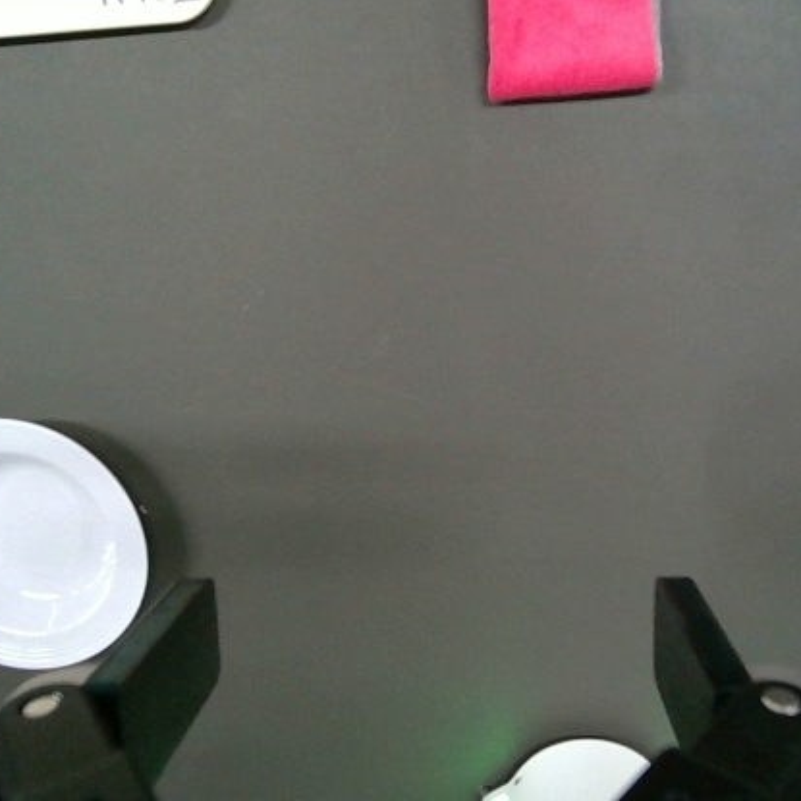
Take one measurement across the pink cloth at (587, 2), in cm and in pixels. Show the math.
True span ≈ 11.5 cm
Edges: (488, 5), (658, 0)
Span in pixels = √((658 − 488)² + (5 − 0)²) = 170 px
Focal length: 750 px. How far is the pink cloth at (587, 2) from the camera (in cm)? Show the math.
Distance from the camera = focal length × true span ÷ span in pixels = 750 × 11.5 ÷ 170 = 50.7 cm
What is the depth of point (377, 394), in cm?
59.1
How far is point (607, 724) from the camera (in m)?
0.631
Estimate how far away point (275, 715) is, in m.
0.658
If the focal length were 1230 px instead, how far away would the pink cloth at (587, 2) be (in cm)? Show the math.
Distance from the camera = focal length × true span ÷ span in pixels = 1230 × 11.5 ÷ 170 = 83.2 cm
